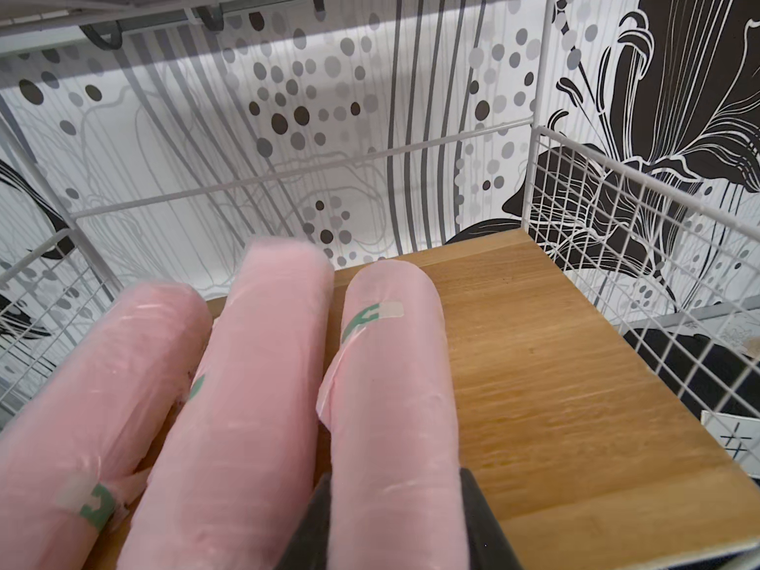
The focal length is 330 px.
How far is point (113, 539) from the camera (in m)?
0.12
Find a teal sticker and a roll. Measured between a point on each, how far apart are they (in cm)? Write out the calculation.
Teal sticker: at (96, 517), depth ≈ 11.5 cm
Roll: at (10, 531), depth ≈ 9.8 cm
Gap in the image plane ≈ 1.2 cm
Depth gap = 11.5 − 9.8 = 1.7 cm
Distance = √(gap in the image plane² + depth gap²) = √(1.2² + 1.7²) = 2.1 cm
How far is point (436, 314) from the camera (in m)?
0.13
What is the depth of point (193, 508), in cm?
9.1
